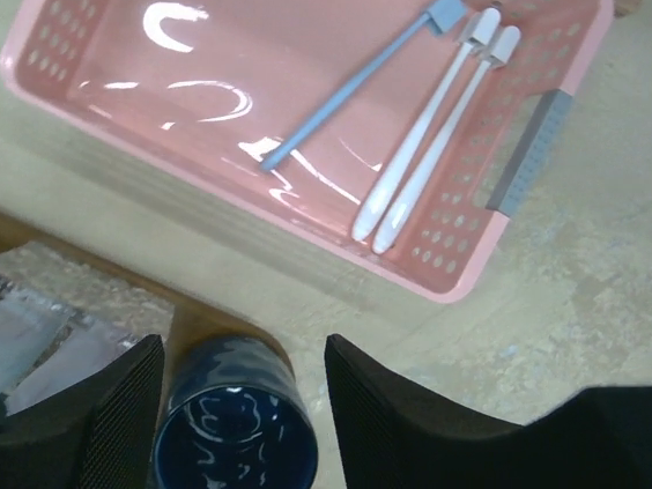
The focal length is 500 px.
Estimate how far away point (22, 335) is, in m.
0.23
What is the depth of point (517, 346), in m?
0.40
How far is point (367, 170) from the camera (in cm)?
36.8
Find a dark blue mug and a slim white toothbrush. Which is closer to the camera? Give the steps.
Dark blue mug: pixel (235, 439), depth: about 29.4 cm
Slim white toothbrush: pixel (476, 35), depth: about 34.6 cm
Comparison: 29.4 < 34.6
Closer: dark blue mug
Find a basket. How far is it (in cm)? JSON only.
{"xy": [191, 37], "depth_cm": 34.8}
